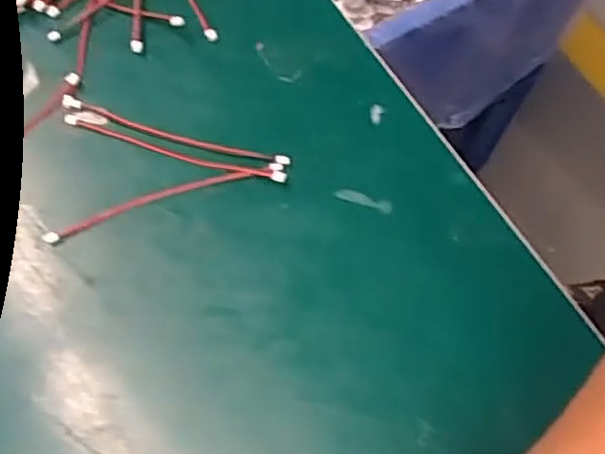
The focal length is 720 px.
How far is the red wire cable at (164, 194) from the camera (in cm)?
32.3
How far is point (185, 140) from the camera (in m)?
0.338
